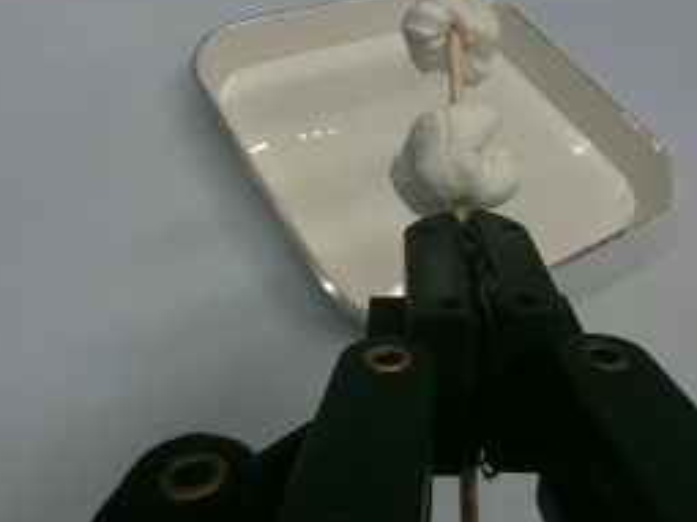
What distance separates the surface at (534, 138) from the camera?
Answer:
The distance from the camera to the surface at (534, 138) is 24.1 cm.
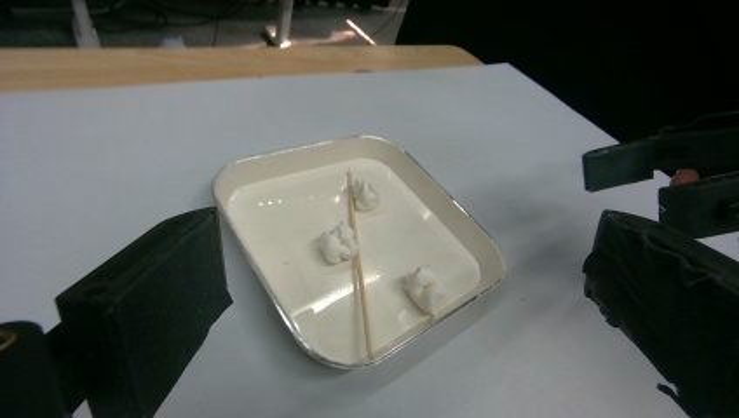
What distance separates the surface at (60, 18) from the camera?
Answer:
The distance from the camera to the surface at (60, 18) is 135.9 cm.
